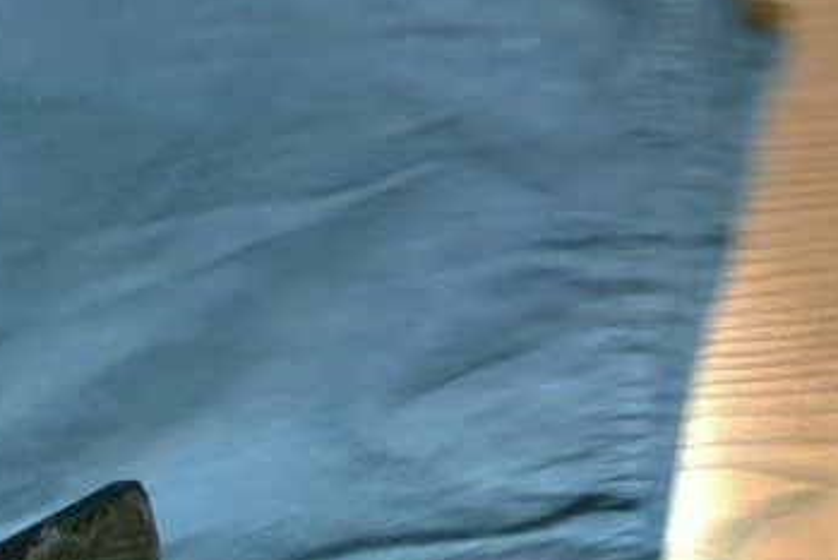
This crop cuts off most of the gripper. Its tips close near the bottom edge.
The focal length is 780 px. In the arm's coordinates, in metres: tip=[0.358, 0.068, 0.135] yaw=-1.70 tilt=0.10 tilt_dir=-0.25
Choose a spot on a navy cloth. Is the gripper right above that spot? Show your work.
Navy cloth: pixel (253, 188)
Spot straight below the gripper: (529, 215)
Gap right in the image ~ -0.083 m
Gap up in the image ~ 0.007 m
Image right, in the arm's axes = (cos(yaw), sin(yaw)) = (cos(-1.70), sin(-1.70)) = (-0.129, -0.992)
Image up, in the arm's axes = (-sin(yaw), cos(yaw)) = (0.992, -0.129)
Move = gap right * image right + gap up * image up = -0.083 * (-0.129, -0.992) + 0.007 * (0.992, -0.129) = (0.018, 0.081) m
Target = tip + move = (0.358, 0.068) + (0.018, 0.081) = (0.376, 0.149) m
Length of the move = sqrt(0.018**2 + 0.081**2) = 0.083 m
Lined up (within 0.02 m)? 0.083 >= 0.02, so no
